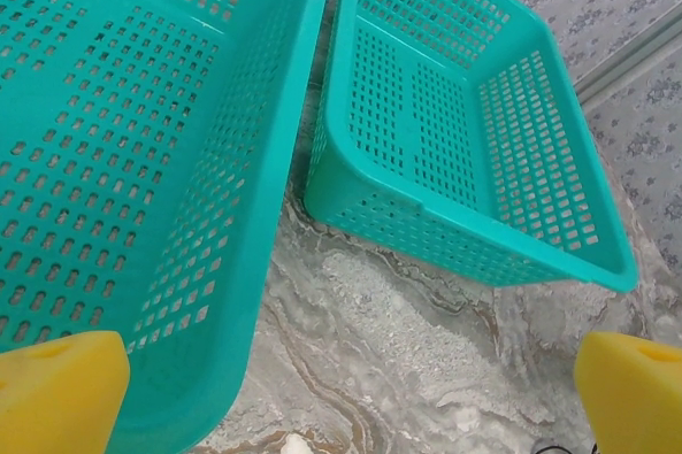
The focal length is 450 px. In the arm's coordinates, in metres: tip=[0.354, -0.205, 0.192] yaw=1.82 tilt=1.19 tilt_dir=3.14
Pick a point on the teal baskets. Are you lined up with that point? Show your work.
Teal baskets: pixel (430, 131)
Where the gripper would land, going straight down: (233, 419)
Offset right in the image: about 0.193 m
Offset up in the image: about 0.305 m
Image right, in the arm's axes = (cos(yaw), sin(yaw)) = (cos(1.82), sin(1.82)) = (-0.247, 0.969)
Image up, in the arm's axes = (-sin(yaw), cos(yaw)) = (-0.969, -0.247)
Move = offset right * image right + offset up * image up = 0.193 * (-0.247, 0.969) + 0.305 * (-0.969, -0.247) = (-0.343, 0.112) m
Target = tip + move = (0.354, -0.205) + (-0.343, 0.112) = (0.011, -0.093) m
Length of the move = sqrt((-0.343)^2 + 0.112^2) = 0.361 m
Lined up (within 0.02 m)? 0.361 >= 0.02, so no
